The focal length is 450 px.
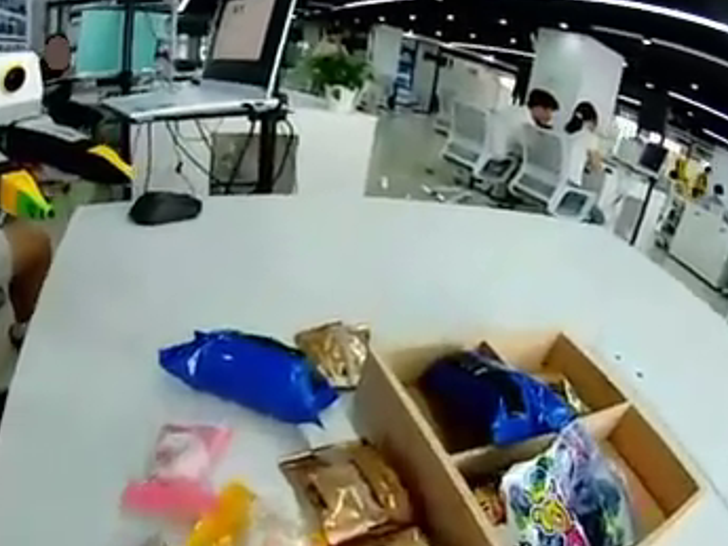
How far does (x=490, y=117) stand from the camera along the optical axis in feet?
10.143

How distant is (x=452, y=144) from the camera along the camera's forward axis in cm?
354.9

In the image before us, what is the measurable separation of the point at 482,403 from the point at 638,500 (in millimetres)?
168

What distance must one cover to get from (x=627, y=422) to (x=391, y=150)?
4512 mm

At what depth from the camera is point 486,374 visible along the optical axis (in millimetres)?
266

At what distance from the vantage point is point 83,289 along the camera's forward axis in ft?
1.221

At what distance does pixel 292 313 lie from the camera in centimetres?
39.8

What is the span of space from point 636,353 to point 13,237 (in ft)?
4.543

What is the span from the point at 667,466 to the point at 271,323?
354 millimetres

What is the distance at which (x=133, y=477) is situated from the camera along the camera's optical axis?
0.210 meters

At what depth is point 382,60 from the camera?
5339mm

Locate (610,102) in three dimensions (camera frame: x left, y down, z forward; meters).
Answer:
(-3.198, -2.311, 4.793)

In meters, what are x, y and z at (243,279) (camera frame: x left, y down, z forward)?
(0.121, 0.005, 0.440)

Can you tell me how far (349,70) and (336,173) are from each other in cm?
52.8

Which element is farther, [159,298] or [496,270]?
[496,270]

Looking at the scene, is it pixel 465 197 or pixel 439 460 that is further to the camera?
pixel 465 197

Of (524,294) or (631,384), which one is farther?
(524,294)

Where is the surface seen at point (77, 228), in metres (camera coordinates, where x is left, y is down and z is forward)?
(0.370, -0.074, 0.497)

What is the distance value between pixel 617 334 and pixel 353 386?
0.392 meters

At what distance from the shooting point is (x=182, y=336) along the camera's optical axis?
1.107 feet

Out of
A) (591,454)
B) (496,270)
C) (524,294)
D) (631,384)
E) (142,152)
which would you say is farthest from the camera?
(142,152)

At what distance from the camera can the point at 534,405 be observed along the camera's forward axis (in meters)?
0.242

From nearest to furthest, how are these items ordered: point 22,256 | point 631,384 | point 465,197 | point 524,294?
point 631,384 < point 524,294 < point 22,256 < point 465,197
